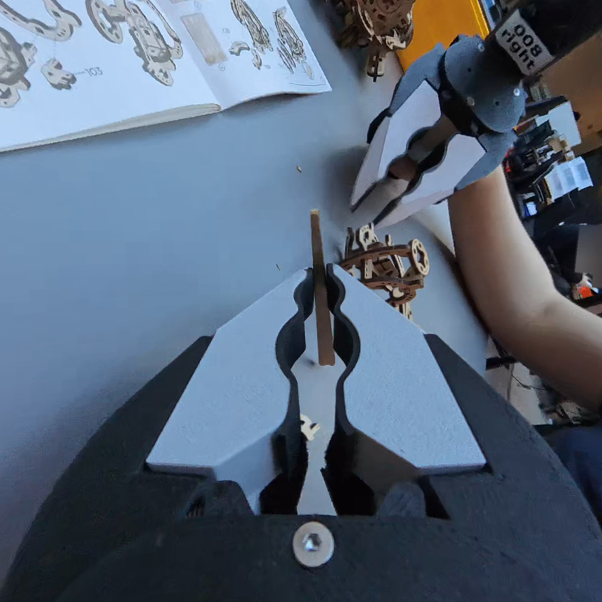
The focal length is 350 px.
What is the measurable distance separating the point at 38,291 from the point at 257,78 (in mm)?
162

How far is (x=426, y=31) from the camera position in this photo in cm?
44.2

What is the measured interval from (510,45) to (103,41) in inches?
9.86

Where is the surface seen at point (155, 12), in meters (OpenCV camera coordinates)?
(-0.063, -0.126, 0.158)

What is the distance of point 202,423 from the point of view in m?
0.07

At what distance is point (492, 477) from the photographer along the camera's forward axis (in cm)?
6.0

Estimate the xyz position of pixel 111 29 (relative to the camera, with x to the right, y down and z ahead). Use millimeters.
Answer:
(-72, -104, 140)

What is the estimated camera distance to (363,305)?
106 mm

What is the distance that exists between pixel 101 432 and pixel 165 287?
72 mm

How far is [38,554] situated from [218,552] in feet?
0.09

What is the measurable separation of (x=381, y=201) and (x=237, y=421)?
0.28 metres

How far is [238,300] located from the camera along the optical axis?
161 mm

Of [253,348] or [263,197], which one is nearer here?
[253,348]

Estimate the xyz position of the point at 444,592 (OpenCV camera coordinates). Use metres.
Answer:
(0.019, 0.038, 0.044)

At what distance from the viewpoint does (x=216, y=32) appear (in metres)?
0.19

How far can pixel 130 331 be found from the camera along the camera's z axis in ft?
0.41

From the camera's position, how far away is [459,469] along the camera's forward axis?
0.203 feet

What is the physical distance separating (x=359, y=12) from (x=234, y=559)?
392 mm

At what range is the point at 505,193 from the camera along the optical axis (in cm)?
37.3
